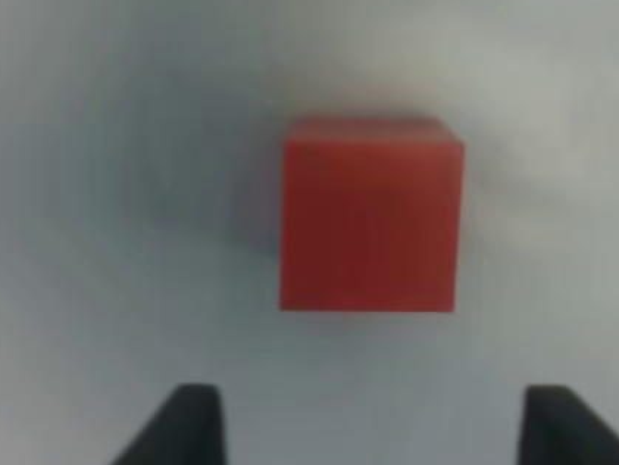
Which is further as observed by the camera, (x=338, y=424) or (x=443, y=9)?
(x=338, y=424)

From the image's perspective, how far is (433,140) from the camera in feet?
0.66

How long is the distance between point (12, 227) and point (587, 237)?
16.1 centimetres

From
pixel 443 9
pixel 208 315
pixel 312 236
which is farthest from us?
pixel 208 315

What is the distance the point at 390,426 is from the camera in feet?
0.87

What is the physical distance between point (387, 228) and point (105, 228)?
0.09 meters

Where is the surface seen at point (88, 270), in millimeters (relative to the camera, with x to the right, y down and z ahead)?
(-63, 11, 259)

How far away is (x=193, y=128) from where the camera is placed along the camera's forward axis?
24.5cm

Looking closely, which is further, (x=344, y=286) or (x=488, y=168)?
(x=488, y=168)

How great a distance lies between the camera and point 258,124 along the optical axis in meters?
0.24

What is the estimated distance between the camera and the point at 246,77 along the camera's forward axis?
0.24m

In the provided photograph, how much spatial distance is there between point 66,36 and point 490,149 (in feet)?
0.39

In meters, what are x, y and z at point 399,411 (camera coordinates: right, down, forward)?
(0.026, 0.052, 0.264)

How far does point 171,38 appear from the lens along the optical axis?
0.24 m

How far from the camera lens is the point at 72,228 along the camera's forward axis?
256 mm

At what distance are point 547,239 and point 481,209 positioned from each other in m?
0.02

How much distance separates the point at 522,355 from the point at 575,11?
97 mm

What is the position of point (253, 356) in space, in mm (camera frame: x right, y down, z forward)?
(-16, 36, 262)

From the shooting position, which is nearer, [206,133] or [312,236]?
[312,236]

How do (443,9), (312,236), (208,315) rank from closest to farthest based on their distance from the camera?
(312,236) → (443,9) → (208,315)

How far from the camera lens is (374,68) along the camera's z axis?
0.24 metres

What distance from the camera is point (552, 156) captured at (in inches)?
9.44
